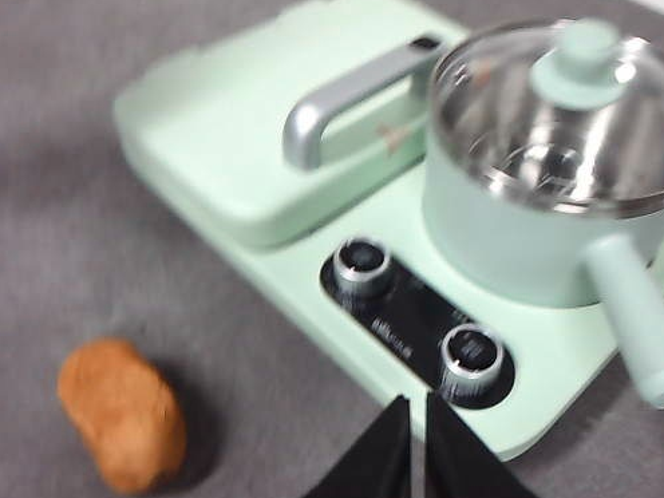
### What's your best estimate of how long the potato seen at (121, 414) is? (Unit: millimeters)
Around 89 millimeters, longest side.

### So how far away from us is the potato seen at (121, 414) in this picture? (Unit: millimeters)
Roughly 315 millimeters from the viewpoint.

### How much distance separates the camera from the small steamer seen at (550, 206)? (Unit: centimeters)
Somewhere near 29.6 centimeters.

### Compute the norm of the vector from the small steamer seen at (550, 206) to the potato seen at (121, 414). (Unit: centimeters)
Estimated: 24.4 centimeters.

